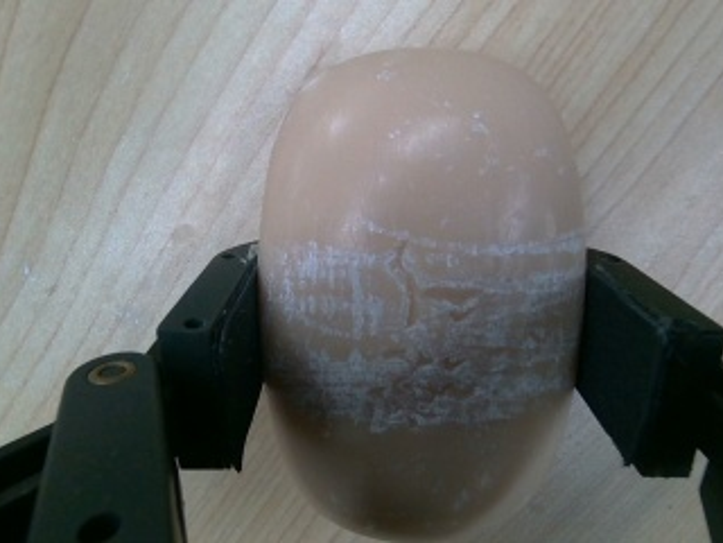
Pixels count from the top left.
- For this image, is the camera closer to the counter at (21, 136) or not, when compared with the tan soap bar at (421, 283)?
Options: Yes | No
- No
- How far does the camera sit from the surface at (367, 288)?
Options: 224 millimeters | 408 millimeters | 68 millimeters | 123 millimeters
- 68 millimeters
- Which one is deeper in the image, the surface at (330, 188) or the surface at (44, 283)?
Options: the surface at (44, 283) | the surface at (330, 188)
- the surface at (44, 283)
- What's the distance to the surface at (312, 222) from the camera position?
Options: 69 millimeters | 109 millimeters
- 69 millimeters
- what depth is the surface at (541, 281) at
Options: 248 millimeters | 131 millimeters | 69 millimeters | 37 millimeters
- 69 millimeters
